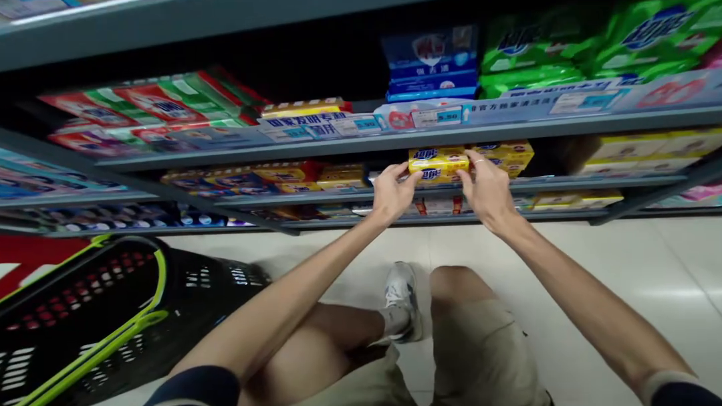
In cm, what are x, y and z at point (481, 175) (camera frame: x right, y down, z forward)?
(17.2, -5.3, 26.7)

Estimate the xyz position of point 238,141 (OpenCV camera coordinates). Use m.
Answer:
(-0.195, -0.137, 0.413)

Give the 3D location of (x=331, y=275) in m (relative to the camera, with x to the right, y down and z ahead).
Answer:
(-0.033, 0.120, 0.288)

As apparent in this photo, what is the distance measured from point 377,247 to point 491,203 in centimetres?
57.5

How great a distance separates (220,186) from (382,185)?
0.448 m

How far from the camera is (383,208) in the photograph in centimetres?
32.9

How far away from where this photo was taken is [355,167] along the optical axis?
53.4cm

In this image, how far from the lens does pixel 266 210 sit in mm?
810

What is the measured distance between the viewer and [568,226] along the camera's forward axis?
627mm

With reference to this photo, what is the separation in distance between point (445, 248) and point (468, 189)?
1.803ft

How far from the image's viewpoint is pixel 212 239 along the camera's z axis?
1.253 metres

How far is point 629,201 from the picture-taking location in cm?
42.4

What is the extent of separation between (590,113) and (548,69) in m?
0.097

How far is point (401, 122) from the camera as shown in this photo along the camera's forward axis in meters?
0.289

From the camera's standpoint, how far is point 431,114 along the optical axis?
261 millimetres

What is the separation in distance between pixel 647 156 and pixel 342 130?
554 millimetres

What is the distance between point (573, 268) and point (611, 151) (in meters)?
0.303

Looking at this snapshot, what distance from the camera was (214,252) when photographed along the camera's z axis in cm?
119.5
